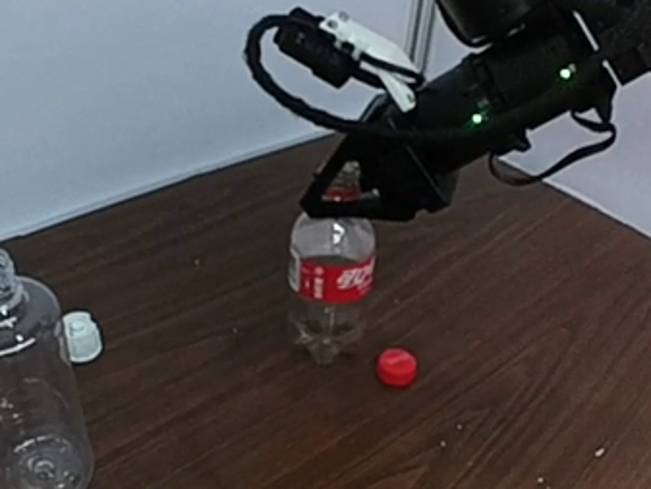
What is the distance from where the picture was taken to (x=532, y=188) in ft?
2.627

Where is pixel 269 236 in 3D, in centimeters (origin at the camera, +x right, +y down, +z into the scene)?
(-5.6, -0.8, 64.4)

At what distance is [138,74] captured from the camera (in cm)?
65.4

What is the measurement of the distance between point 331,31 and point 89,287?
0.324 m

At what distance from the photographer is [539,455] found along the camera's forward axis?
1.446ft

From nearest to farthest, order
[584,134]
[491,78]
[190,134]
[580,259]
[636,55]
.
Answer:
[636,55]
[491,78]
[580,259]
[190,134]
[584,134]

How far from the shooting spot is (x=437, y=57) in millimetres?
948

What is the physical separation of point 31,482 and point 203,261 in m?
0.293

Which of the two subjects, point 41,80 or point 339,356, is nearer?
point 339,356

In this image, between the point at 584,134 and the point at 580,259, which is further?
the point at 584,134

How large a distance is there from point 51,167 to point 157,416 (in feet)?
1.050

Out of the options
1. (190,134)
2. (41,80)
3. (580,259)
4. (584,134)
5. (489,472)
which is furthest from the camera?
(584,134)

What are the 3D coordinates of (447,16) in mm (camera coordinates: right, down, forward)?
(67, -125, 337)

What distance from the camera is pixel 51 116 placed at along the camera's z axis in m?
0.602

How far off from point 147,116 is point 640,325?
55.9cm

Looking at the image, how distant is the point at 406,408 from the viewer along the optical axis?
0.471 m

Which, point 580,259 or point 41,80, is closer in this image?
point 41,80

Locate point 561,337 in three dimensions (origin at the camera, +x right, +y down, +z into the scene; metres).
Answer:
(0.212, 0.083, 0.555)

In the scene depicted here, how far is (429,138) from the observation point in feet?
1.186

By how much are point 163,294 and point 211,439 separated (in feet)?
0.546

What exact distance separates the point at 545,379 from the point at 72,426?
366mm

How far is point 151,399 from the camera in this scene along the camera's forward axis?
1.482 feet

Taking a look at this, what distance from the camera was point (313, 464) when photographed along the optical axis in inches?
16.53
